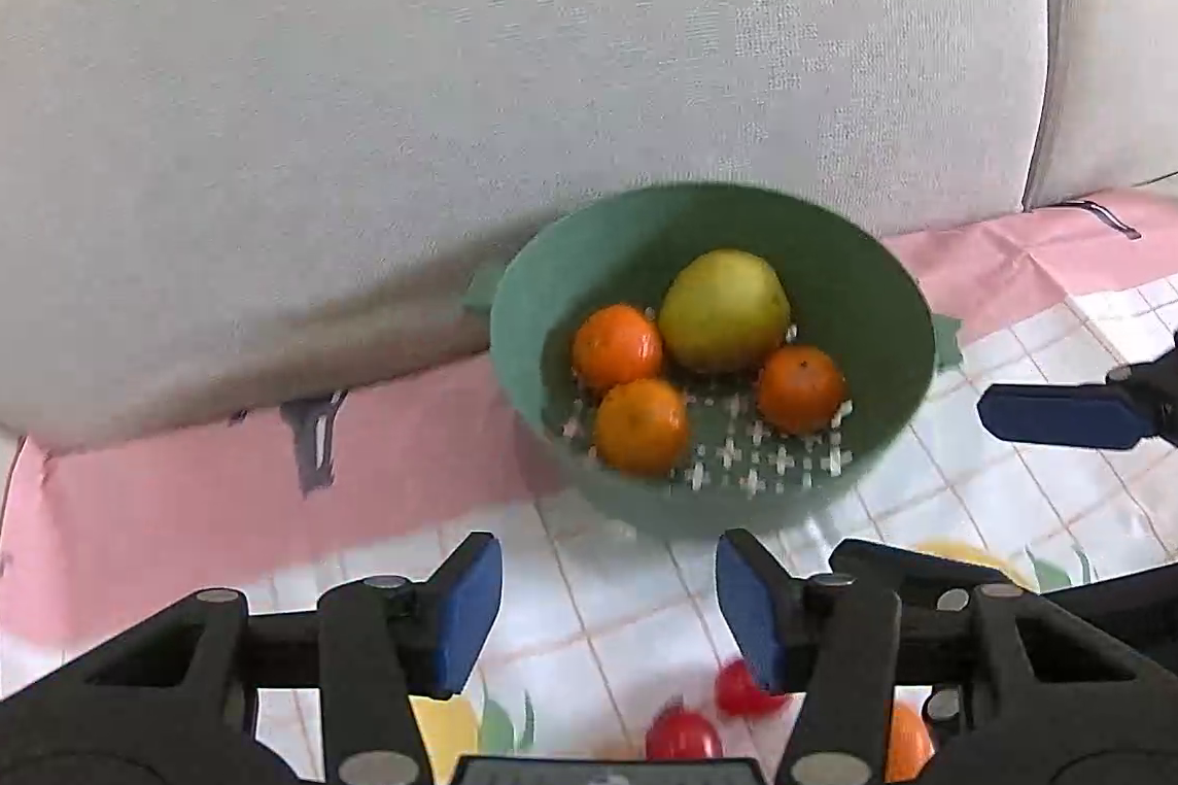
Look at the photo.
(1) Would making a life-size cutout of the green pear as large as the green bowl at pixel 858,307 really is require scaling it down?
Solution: No
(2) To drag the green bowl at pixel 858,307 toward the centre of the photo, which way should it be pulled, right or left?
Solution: Left
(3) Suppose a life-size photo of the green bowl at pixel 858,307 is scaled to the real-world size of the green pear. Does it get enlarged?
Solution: No
